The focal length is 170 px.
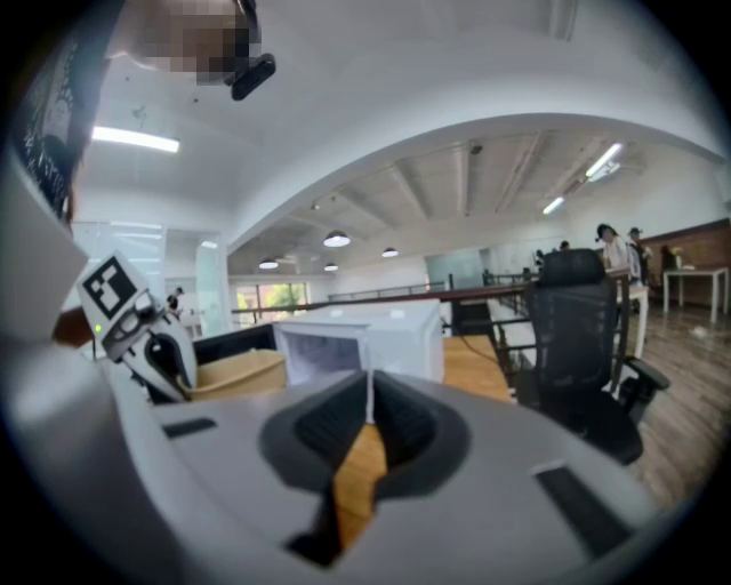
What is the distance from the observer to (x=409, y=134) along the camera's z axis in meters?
1.02

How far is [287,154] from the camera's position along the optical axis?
1702 millimetres

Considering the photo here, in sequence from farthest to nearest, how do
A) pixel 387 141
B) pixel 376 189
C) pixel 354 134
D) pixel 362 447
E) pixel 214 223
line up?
pixel 376 189, pixel 214 223, pixel 354 134, pixel 387 141, pixel 362 447

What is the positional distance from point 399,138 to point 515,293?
1.34m

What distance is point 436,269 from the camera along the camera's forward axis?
5.53 m

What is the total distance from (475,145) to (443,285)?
425.2cm

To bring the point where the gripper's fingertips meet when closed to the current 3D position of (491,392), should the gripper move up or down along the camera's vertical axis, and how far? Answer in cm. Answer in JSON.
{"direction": "down", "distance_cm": 22.1}

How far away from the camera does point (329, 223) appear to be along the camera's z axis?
4961mm

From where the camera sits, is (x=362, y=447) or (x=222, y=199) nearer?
(x=362, y=447)

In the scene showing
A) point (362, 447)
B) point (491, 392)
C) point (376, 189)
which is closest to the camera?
point (362, 447)

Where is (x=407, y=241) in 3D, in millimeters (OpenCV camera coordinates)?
(1265, -1600, 5668)

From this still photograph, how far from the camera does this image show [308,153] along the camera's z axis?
59.70 inches

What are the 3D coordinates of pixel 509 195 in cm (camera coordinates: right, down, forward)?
(385.3, -255.7, 363.0)

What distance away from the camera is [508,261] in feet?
14.31

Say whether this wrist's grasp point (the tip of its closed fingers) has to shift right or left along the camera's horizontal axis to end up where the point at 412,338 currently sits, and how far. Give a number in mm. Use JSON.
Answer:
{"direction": "right", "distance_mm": 70}

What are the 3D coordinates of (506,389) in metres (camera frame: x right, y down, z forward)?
(0.367, 0.270, 0.352)

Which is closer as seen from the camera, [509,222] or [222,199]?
[222,199]

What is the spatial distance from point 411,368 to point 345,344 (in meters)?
0.46

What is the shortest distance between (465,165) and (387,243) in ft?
11.48

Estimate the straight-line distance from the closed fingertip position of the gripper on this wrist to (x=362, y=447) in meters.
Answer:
0.31

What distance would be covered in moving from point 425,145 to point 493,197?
4.46 meters

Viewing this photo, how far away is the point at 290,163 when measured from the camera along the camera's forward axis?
1666 mm

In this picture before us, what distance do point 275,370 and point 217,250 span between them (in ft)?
11.33

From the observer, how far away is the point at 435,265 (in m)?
5.55

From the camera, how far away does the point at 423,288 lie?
5.55 meters

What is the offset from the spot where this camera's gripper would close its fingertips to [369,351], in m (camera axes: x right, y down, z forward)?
(0.006, 0.051, 0.169)
